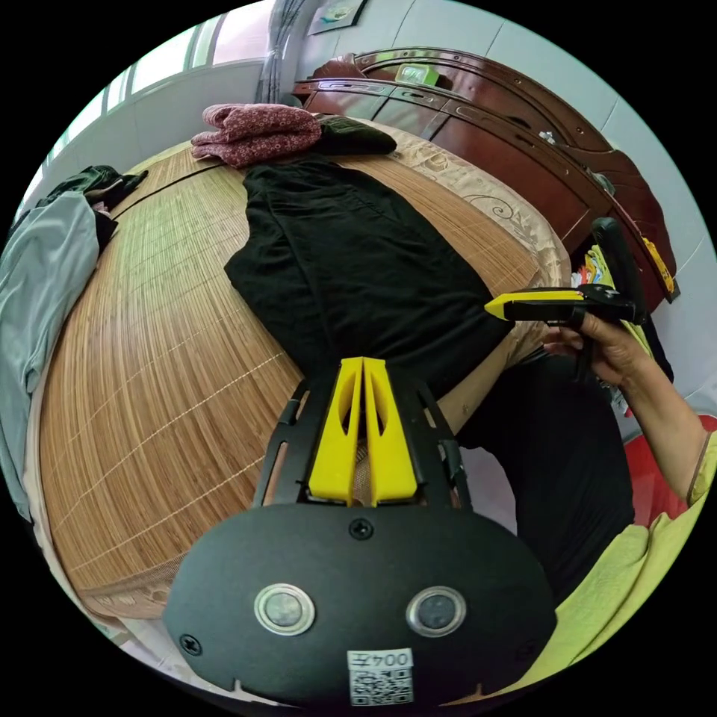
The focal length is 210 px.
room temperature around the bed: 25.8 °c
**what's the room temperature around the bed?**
the room temperature around the bed is 25.8 °c.

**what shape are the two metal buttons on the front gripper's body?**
they're round.

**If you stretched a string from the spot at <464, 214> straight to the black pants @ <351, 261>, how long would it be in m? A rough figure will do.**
Roughly 0.44m.

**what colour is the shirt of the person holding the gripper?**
yellow-green

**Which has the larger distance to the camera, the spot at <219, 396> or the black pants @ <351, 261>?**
The black pants @ <351, 261>.

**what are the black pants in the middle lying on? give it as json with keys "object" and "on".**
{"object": "black pants", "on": "woven mat"}

